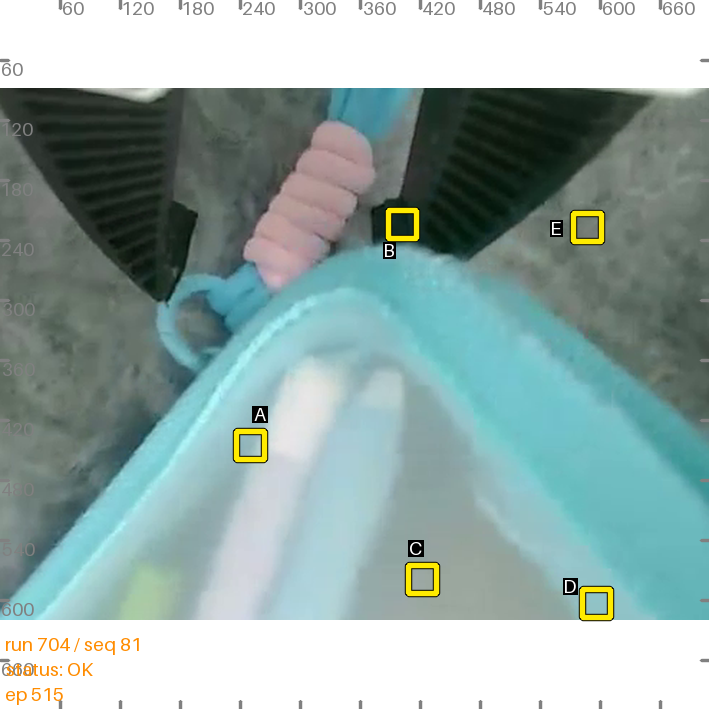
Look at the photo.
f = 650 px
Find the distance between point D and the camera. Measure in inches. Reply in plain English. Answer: Point D sits about 4.9 inches away.
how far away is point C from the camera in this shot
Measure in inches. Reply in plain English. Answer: 5.1 inches.
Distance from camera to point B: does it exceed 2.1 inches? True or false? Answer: true
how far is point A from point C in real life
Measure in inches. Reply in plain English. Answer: Somewhere around 1.7 inches.
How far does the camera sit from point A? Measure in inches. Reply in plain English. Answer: That's 5.2 inches.
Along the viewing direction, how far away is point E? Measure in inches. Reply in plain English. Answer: About 5.5 inches.
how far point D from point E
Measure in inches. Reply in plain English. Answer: That's roughly 3.0 inches.
